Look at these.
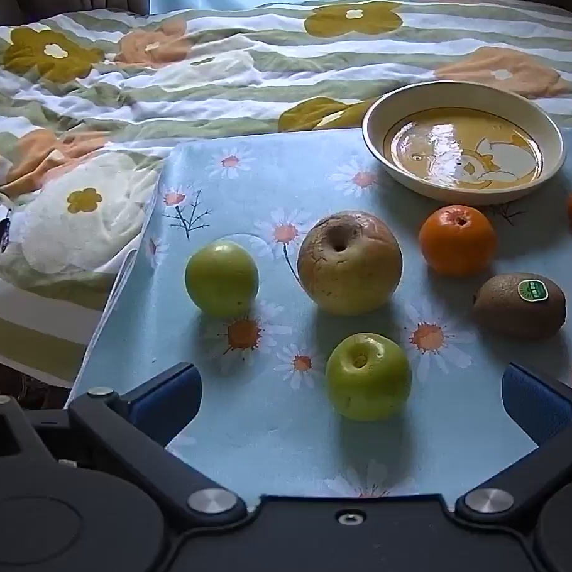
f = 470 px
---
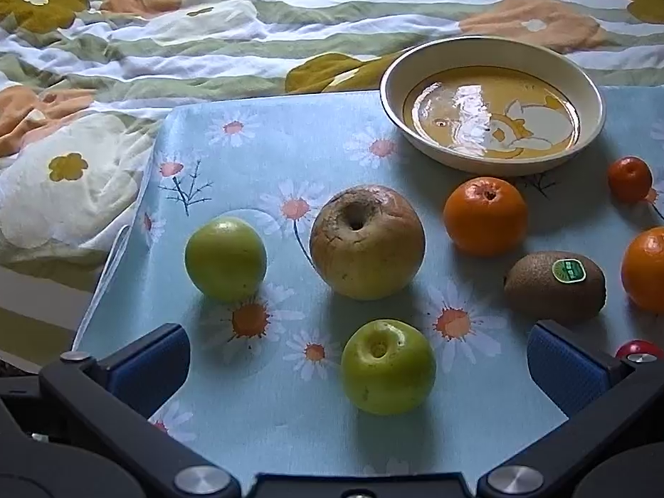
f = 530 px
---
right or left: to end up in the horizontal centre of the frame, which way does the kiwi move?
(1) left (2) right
1
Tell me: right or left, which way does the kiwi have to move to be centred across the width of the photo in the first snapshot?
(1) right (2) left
2
